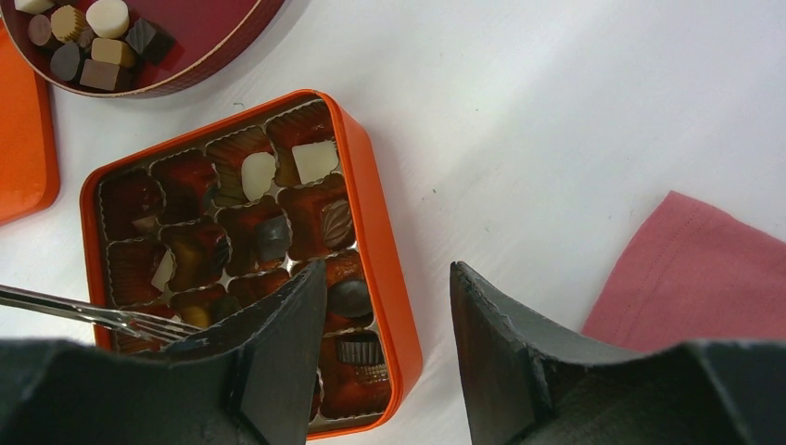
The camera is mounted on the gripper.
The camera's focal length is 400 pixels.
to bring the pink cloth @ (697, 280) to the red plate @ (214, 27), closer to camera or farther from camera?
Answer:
farther
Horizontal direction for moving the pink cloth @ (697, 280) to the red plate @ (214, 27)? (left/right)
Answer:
left
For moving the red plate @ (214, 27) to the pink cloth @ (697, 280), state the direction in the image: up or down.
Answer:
down
